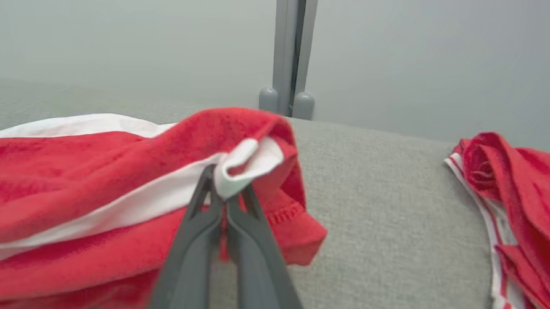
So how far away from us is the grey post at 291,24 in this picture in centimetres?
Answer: 53.2 cm.
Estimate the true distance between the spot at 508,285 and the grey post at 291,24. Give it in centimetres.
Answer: 46.8 cm.
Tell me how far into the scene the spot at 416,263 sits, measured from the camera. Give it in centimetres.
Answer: 19.8 cm.
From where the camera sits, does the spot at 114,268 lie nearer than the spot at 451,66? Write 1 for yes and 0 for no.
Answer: 1
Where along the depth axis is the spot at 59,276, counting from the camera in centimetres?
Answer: 11.7 cm.
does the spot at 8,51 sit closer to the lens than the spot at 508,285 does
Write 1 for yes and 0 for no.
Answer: 0
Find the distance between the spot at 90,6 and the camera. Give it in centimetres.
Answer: 58.3 cm.
